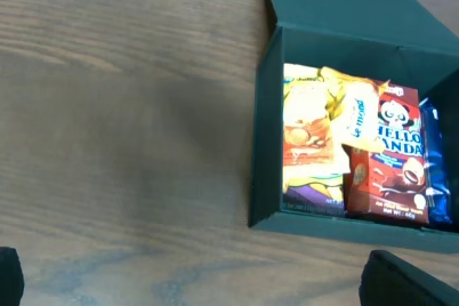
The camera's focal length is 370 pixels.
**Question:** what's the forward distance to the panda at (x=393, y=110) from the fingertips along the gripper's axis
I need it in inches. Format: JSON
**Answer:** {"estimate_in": 10.6}

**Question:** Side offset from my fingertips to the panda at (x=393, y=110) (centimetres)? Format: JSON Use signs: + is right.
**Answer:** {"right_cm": 20.1}

